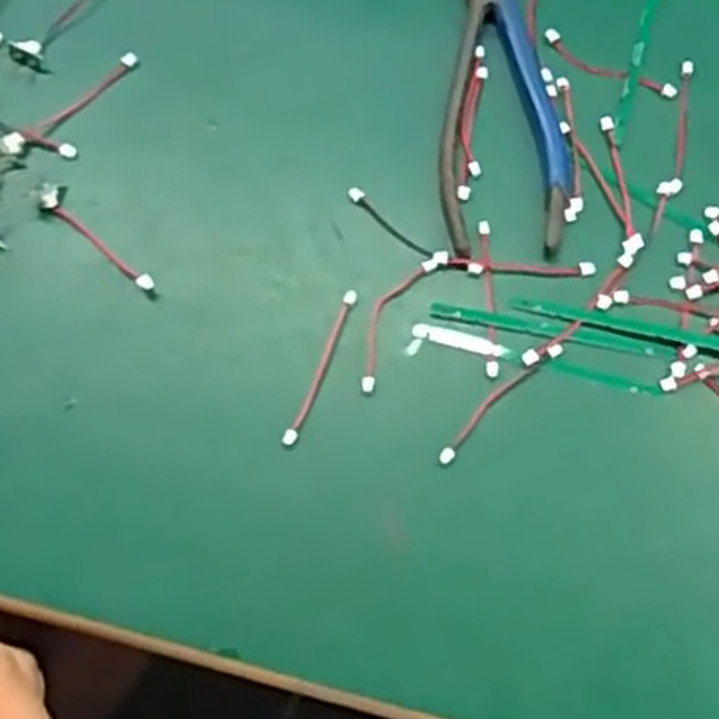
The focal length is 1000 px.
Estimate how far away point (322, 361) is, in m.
0.34
